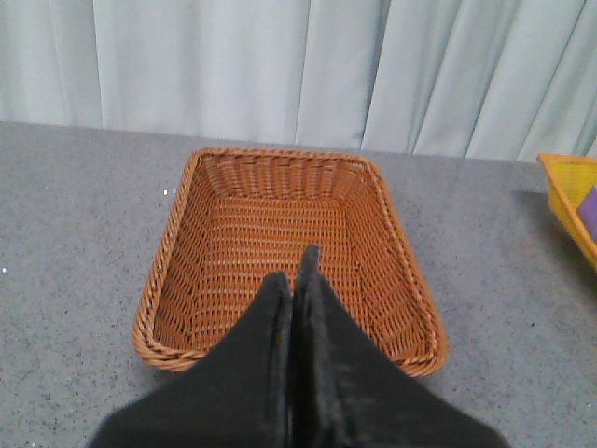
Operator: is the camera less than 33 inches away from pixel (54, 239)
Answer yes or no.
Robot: Yes
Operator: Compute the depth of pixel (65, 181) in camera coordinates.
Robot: 620 millimeters
